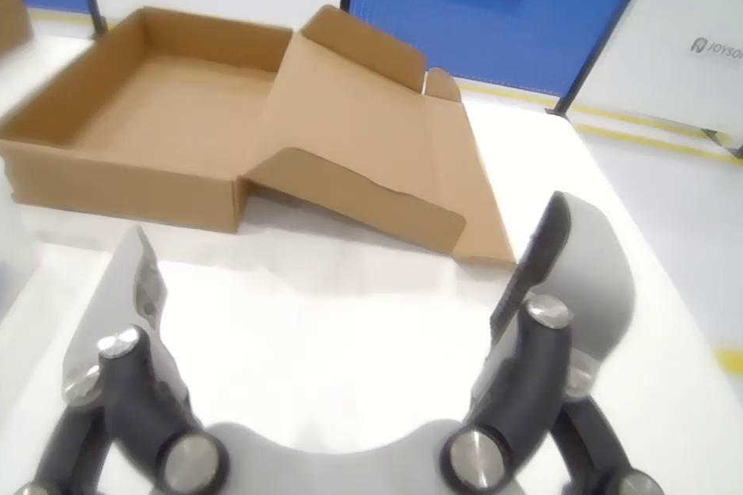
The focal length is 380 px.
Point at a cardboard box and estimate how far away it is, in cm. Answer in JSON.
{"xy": [175, 112], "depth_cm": 45.6}
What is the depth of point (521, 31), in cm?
217.5
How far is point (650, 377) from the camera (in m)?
0.300
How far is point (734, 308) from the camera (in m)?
1.546
